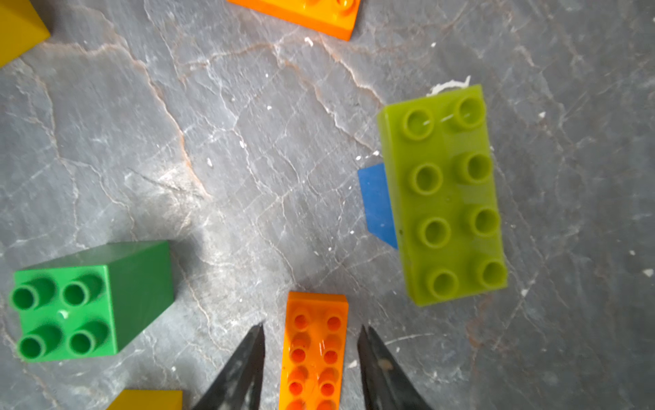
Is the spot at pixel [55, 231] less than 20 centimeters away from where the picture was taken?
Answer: Yes.
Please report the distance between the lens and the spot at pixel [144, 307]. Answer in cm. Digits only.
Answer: 10.0
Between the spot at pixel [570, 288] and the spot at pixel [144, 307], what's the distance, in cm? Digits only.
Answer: 22.6
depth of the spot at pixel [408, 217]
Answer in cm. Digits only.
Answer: 7.3
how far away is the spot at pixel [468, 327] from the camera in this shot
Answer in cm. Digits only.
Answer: 13.2
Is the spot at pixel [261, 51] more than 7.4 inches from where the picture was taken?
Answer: No.
